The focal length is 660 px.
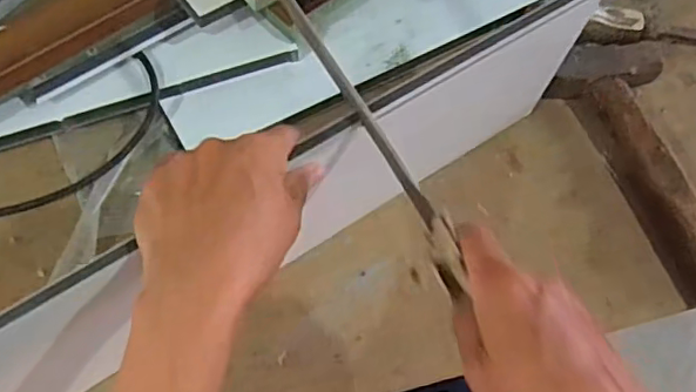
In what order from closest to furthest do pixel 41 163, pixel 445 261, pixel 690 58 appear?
pixel 445 261 < pixel 41 163 < pixel 690 58

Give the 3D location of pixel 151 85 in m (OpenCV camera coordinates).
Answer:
(-0.163, -0.092, 0.541)

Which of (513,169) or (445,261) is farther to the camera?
(513,169)

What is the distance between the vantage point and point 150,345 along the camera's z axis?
0.291 meters

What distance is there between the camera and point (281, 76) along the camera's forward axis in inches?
22.02

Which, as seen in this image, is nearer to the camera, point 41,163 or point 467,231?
point 467,231

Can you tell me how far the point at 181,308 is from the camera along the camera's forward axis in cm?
29.4

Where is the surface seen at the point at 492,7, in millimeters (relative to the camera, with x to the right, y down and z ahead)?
(128, -169, 600)

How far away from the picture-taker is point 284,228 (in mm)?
337

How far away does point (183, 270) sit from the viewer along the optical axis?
302 millimetres

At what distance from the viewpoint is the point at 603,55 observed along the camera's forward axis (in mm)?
586

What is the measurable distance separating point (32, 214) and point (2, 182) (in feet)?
0.141

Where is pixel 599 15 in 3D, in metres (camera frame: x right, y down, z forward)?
(0.223, -0.161, 0.606)

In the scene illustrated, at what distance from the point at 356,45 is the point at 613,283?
0.290 meters

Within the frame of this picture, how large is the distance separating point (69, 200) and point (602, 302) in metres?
0.424

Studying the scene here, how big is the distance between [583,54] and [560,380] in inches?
14.77

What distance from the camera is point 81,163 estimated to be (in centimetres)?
54.3

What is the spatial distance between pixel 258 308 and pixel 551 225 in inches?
9.48

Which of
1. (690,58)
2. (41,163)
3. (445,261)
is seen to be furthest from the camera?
(690,58)

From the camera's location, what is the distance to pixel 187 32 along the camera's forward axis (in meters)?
0.561

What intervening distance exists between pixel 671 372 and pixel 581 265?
0.648m

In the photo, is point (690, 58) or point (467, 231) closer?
point (467, 231)

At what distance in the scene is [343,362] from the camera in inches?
18.91
